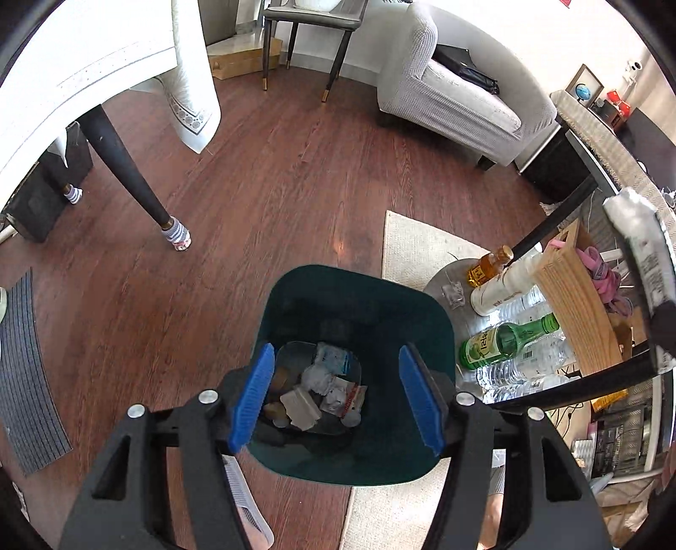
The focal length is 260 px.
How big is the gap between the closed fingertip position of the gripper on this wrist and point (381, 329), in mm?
295

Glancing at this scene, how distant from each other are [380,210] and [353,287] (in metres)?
0.50

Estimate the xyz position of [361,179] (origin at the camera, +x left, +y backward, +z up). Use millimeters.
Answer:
(-83, -788, 323)

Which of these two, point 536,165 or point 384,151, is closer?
point 384,151

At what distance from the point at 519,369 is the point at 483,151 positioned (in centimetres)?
97.8

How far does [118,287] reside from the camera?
460 millimetres

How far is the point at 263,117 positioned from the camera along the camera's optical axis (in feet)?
2.75

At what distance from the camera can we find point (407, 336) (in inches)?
14.62

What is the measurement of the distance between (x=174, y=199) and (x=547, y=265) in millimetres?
826

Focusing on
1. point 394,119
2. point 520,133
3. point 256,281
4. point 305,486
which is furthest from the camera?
point 394,119

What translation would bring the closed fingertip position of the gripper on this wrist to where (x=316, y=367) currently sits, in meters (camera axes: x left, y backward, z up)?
(0.037, -0.358, -0.136)

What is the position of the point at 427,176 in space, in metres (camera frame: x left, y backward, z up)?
(-0.352, -0.897, 0.397)

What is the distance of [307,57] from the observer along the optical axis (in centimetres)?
110.9

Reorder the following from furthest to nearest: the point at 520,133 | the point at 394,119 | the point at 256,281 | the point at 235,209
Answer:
the point at 394,119, the point at 520,133, the point at 235,209, the point at 256,281

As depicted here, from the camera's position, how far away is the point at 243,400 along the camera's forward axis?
0.08 m

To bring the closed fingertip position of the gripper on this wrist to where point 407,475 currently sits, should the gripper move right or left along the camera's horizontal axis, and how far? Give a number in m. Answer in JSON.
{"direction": "right", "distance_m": 0.076}

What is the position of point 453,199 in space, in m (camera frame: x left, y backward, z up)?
(-0.447, -0.879, 0.308)

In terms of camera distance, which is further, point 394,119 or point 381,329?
point 394,119

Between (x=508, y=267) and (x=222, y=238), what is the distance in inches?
25.02

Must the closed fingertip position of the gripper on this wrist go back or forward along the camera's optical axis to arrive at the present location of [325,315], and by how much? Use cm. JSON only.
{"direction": "forward", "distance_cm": 26.4}

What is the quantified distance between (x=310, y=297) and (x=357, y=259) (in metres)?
0.33

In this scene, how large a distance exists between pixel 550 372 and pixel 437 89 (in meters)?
0.95

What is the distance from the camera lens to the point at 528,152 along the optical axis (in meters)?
1.16

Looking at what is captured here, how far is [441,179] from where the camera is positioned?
914 mm

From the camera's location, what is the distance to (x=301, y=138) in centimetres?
82.2

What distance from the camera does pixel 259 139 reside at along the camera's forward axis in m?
0.77

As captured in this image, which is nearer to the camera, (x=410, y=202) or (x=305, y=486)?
(x=305, y=486)
